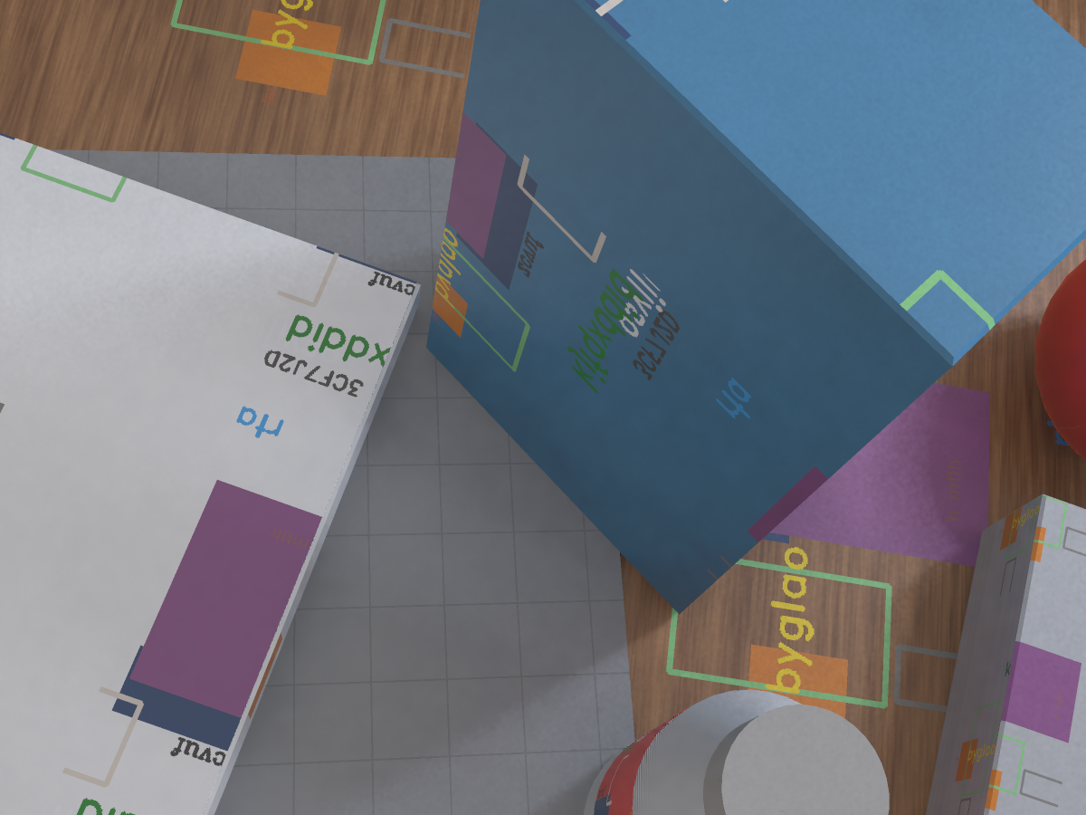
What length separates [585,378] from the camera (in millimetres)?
297

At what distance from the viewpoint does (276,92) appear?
38.9 cm

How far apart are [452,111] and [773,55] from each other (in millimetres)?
199

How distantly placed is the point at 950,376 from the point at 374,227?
0.166 metres

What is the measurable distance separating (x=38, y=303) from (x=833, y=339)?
0.211 metres

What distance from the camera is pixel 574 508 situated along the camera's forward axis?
1.167 ft

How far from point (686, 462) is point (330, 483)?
9.5 cm

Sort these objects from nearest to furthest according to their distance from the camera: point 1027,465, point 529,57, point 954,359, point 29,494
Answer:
point 954,359
point 529,57
point 29,494
point 1027,465

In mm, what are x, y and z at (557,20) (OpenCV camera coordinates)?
(2, -60, 214)

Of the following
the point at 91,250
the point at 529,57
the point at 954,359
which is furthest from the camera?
the point at 91,250

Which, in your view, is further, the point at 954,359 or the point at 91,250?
the point at 91,250

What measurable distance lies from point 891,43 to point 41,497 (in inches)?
8.58

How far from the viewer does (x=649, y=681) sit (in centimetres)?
34.5

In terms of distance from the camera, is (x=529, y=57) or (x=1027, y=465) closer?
(x=529, y=57)

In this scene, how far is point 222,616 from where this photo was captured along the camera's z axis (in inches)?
12.57

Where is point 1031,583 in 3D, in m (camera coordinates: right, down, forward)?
(0.117, 0.042, 0.330)

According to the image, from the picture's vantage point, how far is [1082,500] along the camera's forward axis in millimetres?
380

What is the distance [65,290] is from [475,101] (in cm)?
14.1

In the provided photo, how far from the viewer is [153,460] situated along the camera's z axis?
0.330 meters

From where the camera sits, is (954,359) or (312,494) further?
(312,494)

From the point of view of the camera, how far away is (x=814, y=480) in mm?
248

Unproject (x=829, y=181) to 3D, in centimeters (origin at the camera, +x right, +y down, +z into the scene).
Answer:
(4.2, -3.3, 20.1)

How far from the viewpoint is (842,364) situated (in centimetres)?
21.6
